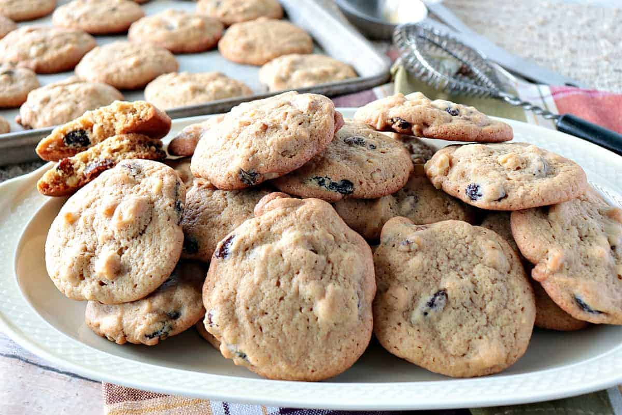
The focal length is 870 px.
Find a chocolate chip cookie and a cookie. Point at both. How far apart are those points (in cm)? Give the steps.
Chocolate chip cookie: pixel (505, 176), depth ≈ 34.7 cm
Cookie: pixel (290, 290), depth ≈ 32.5 cm
Gap in the image plane ≈ 9.6 cm
Depth gap = 34.7 − 32.5 = 2.2 cm
Distance = √(gap in the image plane² + depth gap²) = √(9.6² + 2.2²) = 9.8 cm
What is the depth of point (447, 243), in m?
0.35
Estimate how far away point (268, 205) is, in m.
0.34
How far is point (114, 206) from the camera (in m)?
0.35
